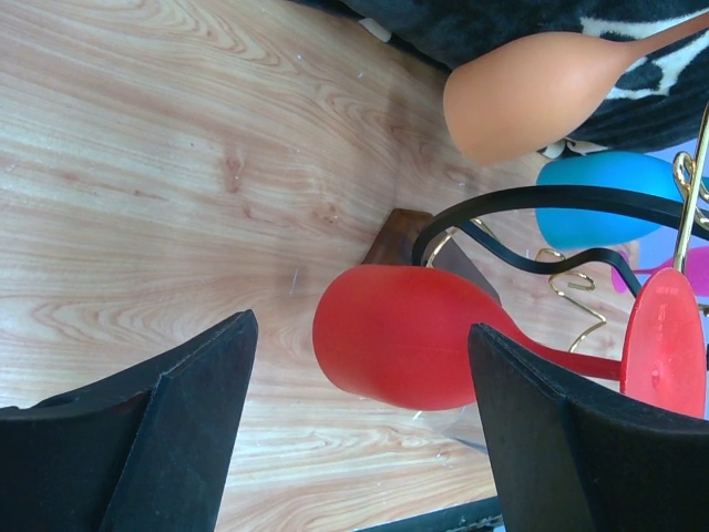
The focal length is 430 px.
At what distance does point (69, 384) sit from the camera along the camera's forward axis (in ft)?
0.838

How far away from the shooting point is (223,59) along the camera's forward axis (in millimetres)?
315

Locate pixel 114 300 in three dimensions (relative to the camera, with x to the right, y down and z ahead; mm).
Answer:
(-156, 20, 271)

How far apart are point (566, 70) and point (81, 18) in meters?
0.303

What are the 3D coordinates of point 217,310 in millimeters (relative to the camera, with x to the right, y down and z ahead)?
(-104, 30, 312)

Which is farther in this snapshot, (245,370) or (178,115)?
(178,115)

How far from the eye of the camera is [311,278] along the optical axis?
1.188 feet

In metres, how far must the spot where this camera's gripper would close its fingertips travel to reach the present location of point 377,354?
0.064

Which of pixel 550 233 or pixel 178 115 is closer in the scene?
pixel 178 115

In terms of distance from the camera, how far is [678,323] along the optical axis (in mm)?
151

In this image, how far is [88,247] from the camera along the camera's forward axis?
26.2 centimetres

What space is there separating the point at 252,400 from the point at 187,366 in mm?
250

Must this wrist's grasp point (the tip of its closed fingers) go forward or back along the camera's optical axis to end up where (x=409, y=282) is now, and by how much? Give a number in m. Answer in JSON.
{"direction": "forward", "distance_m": 0.066}

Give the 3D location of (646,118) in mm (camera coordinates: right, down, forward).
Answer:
(284, -151, 425)

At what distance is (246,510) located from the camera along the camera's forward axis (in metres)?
0.324

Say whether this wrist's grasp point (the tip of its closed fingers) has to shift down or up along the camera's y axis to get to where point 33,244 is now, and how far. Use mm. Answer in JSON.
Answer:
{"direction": "up", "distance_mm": 33}

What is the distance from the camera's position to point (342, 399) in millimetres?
380

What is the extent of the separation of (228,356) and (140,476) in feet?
0.156

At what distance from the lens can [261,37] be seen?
33.4 cm

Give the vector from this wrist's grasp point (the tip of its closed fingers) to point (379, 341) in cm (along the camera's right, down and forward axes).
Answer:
(0.9, 1.6, 5.9)

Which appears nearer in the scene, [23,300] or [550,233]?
[23,300]

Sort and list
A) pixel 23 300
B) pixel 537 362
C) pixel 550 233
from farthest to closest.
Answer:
pixel 550 233, pixel 23 300, pixel 537 362

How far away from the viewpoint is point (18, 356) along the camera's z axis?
241 mm

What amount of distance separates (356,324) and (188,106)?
0.201m

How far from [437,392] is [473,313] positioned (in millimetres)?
40

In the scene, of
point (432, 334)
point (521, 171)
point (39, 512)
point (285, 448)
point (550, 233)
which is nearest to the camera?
point (39, 512)

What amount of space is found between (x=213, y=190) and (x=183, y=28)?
0.112 m
